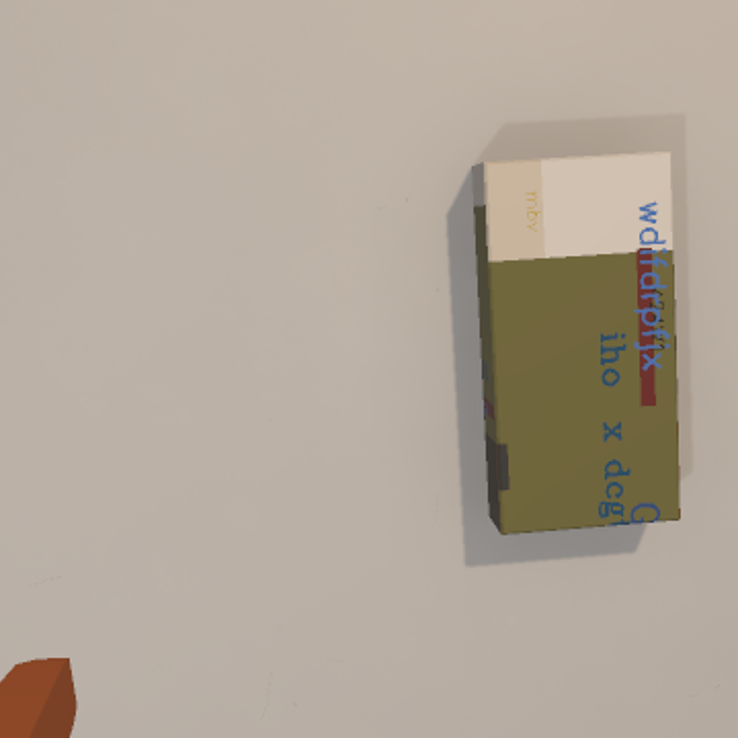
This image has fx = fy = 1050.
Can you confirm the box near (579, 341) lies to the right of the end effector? Yes.
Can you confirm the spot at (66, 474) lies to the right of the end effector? No.
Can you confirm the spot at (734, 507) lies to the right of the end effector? Yes.
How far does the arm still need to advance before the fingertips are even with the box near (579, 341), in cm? Approximately 20.8 cm.
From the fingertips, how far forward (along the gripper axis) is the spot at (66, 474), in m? Approximately 0.209 m.
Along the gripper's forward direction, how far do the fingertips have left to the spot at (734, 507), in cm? Approximately 21.7 cm.
